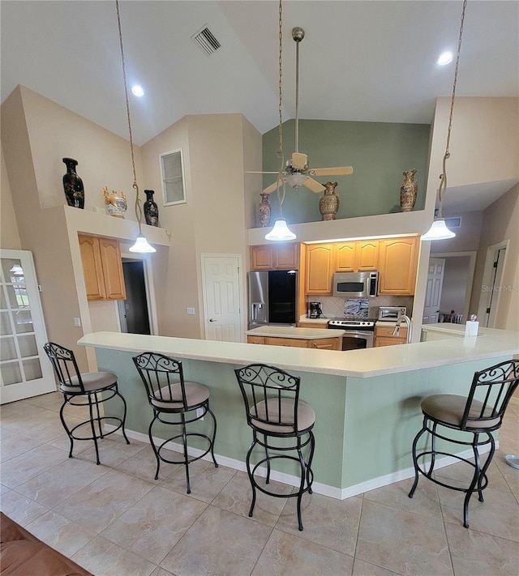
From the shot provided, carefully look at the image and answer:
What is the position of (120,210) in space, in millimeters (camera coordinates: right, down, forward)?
(-2088, -1169, 3559)

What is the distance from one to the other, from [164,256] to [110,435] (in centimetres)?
285

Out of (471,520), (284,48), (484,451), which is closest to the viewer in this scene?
(471,520)

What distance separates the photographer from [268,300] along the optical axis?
4238 mm

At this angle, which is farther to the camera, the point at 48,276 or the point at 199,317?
the point at 199,317

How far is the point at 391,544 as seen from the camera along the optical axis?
4.55 feet

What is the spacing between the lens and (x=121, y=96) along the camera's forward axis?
3.34m

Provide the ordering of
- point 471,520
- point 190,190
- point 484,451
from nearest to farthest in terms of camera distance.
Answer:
1. point 471,520
2. point 484,451
3. point 190,190

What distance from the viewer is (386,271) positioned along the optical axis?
387 cm

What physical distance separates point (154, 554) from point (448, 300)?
23.5 ft

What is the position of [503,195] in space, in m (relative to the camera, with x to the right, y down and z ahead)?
(3.62, -1.37, 3.51)

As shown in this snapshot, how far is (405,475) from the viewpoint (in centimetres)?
183

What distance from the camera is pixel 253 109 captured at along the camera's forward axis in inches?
156

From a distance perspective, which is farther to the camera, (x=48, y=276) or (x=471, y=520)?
(x=48, y=276)

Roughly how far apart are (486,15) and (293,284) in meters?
3.47

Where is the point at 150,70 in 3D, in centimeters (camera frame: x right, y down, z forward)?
(-142, -283, 309)

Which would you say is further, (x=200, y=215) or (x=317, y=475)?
(x=200, y=215)

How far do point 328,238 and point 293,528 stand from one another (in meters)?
3.50

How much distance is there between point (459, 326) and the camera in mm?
2795

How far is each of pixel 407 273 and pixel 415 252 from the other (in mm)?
340

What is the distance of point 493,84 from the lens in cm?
282

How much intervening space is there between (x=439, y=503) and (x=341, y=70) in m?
4.44

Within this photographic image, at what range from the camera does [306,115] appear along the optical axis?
13.6 ft
